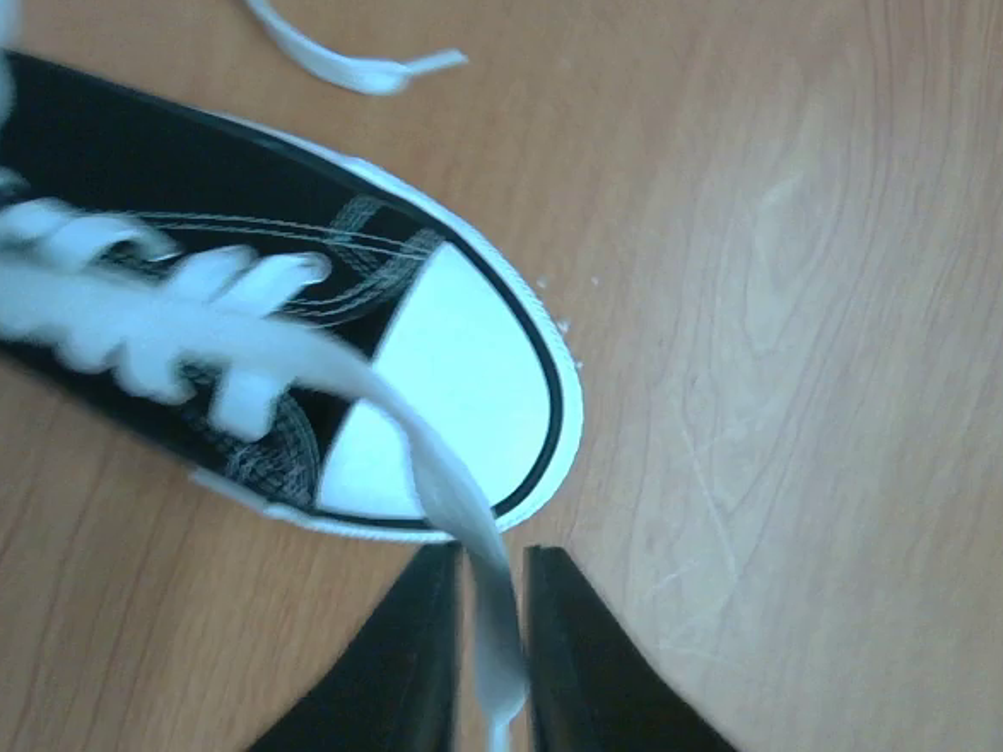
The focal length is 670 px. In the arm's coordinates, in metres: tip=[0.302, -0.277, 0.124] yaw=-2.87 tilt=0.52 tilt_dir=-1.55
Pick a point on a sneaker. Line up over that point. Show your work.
Sneaker: pixel (224, 281)
Going straight down, the gripper lands at: (457, 511)
Offset right in the picture ~ -0.052 m
Offset up in the picture ~ 0.052 m
Picture right, in the arm's axes = (cos(yaw), sin(yaw)) = (cos(-2.87), sin(-2.87)) = (-0.963, -0.268)
Picture up, in the arm's axes = (-sin(yaw), cos(yaw)) = (0.268, -0.963)
Move = offset right * picture right + offset up * picture up = -0.052 * (-0.963, -0.268) + 0.052 * (0.268, -0.963) = (0.064, -0.036) m
New position = tip + move = (0.302, -0.277) + (0.064, -0.036) = (0.366, -0.313) m
Distance to move = sqrt(0.064**2 + (-0.036)**2) = 0.073 m
Already lined up (within 0.02 m)? 0.073 >= 0.02, so no
